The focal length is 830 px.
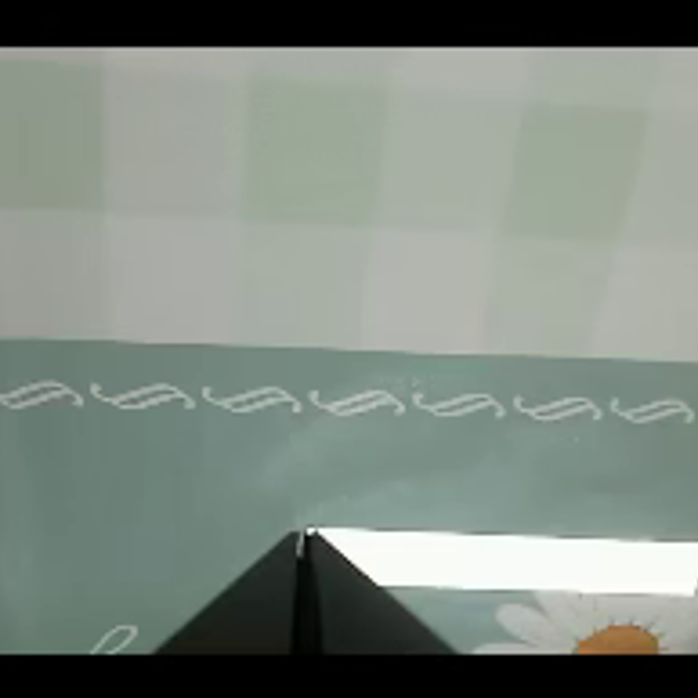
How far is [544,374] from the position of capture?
12.17 inches

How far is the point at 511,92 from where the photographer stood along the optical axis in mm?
266

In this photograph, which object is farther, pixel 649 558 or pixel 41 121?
pixel 649 558

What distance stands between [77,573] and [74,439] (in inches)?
2.29

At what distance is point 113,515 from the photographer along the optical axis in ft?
0.975

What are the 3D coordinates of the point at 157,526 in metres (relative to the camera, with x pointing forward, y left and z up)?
(0.303, 0.071, -0.066)

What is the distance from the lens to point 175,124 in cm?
24.8

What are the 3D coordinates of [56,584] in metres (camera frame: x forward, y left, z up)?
(0.304, 0.111, -0.089)

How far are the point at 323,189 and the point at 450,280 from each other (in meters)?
0.055

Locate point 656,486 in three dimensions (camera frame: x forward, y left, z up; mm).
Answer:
(338, -123, -55)

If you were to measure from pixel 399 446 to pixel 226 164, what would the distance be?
122 millimetres

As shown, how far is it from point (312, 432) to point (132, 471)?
0.219ft

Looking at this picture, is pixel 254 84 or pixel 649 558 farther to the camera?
pixel 649 558

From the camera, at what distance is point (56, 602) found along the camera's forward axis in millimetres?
307

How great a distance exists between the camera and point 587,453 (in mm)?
326

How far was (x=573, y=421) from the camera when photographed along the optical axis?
31.9cm

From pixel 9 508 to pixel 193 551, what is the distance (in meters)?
0.069

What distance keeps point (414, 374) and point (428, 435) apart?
0.027 meters

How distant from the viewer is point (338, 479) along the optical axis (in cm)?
31.0

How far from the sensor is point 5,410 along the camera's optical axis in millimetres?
273
